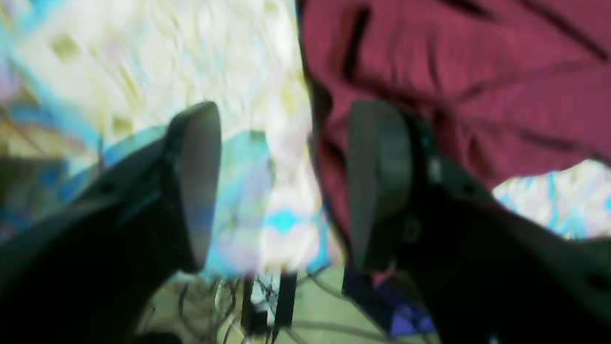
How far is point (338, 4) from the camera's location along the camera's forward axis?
0.557 ft

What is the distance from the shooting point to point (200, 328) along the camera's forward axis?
974mm

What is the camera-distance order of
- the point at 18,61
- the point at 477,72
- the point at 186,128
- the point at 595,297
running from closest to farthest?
the point at 595,297
the point at 186,128
the point at 18,61
the point at 477,72

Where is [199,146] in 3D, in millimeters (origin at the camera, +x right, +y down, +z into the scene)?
(-27, -7, 102)

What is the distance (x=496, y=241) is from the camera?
71 millimetres

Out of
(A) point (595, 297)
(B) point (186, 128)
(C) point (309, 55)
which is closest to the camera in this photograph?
(A) point (595, 297)

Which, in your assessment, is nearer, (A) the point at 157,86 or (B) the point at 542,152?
(A) the point at 157,86

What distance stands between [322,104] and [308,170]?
0.098 feet

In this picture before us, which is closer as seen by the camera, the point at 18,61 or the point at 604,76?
the point at 18,61

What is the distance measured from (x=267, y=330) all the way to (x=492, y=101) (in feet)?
3.114

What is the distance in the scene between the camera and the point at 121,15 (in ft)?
0.454

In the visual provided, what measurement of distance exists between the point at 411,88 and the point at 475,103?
0.040 metres

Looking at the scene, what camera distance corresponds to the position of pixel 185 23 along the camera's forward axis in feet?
0.483

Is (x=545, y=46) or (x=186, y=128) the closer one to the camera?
(x=186, y=128)

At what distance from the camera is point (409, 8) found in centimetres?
18.5

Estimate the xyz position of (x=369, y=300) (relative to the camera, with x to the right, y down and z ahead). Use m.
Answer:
(0.078, 0.157, 0.504)

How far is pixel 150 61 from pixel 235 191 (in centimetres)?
6.0

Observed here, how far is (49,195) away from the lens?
5.42 inches

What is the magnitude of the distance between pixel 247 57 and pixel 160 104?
39 millimetres

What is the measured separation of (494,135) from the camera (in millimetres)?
215

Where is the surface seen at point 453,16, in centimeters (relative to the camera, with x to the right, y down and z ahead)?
(7.3, -7.7, 19.6)

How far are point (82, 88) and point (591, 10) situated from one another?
274 mm

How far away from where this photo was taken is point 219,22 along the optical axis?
0.499 ft
